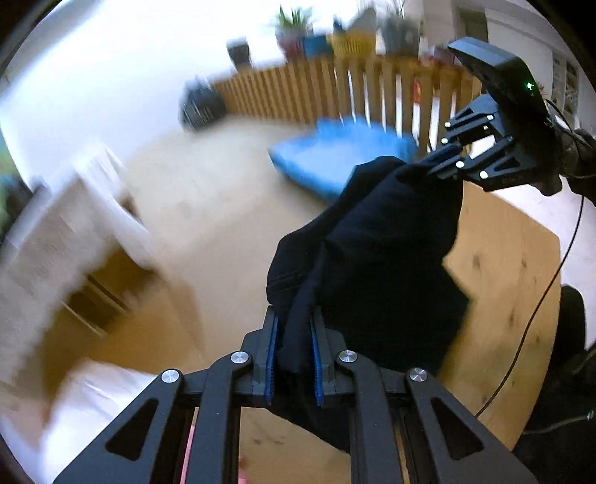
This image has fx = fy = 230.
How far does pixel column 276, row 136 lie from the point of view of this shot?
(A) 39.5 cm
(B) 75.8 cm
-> (B) 75.8 cm
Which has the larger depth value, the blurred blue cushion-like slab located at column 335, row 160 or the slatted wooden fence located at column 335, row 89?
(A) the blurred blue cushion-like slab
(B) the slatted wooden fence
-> (B) the slatted wooden fence
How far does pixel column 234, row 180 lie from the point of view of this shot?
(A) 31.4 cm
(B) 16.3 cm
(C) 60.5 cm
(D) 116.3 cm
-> (C) 60.5 cm
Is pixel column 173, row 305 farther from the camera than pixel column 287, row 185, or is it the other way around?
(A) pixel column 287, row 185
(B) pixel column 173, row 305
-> (A) pixel column 287, row 185
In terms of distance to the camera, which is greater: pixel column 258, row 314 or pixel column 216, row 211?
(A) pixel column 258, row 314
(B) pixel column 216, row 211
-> (B) pixel column 216, row 211
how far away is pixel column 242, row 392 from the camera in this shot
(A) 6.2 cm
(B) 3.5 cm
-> (A) 6.2 cm
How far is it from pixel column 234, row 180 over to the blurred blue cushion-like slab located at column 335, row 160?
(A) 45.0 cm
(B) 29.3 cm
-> (B) 29.3 cm
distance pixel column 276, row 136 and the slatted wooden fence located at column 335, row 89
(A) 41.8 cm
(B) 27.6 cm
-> (B) 27.6 cm
